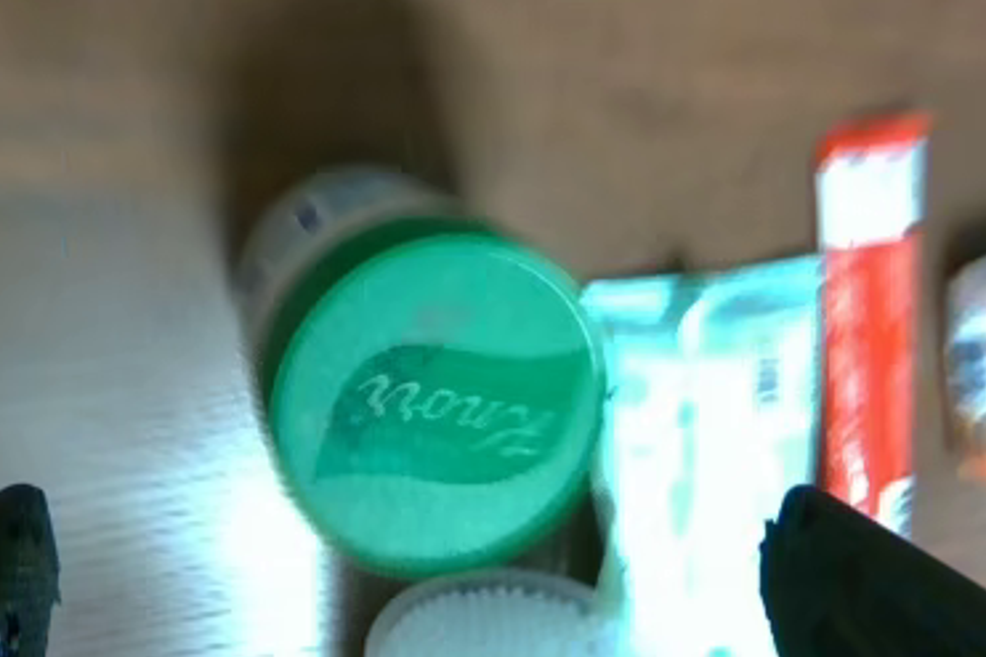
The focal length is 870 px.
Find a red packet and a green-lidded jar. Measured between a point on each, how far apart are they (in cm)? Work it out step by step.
Red packet: at (870, 160), depth ≈ 26.9 cm
Green-lidded jar: at (421, 336), depth ≈ 15.6 cm
Difference across the image ≈ 14.8 cm
Depth difference = 26.9 − 15.6 = 11.3 cm
Total distance = √(difference across the image² + depth difference²) = √(14.8² + 11.3²) = 18.6 cm
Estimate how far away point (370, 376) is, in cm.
15.6
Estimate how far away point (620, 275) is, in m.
0.26
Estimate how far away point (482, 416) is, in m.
0.16
